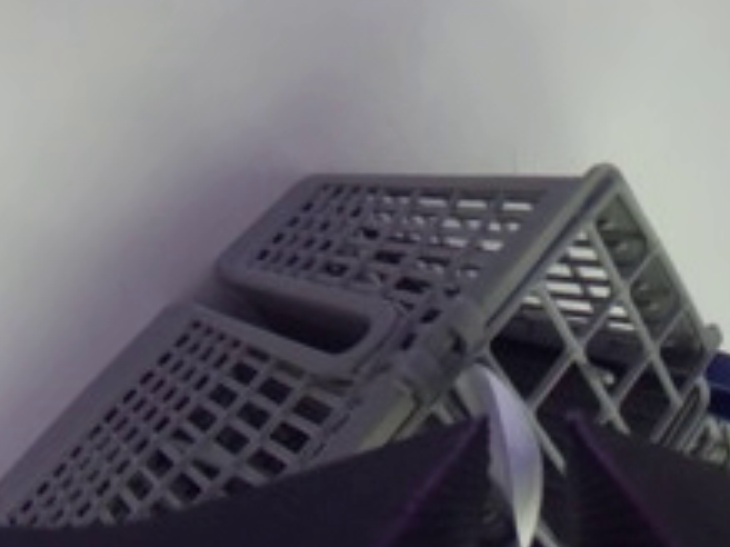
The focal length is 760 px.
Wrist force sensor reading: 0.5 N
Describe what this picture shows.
A grey plastic basket with openwork sides sits against a pale background, with dark gripper jaws and a shiny, pale blade-like piece in front of it.

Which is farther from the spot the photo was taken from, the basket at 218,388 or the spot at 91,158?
spot at 91,158

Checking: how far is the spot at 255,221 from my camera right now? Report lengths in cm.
23.7

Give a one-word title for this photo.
Basket

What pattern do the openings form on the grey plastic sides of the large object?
A grid of holes

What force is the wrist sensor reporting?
The wrist sensor is reporting 0.5 N.

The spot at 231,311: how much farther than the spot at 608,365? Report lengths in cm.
7.0

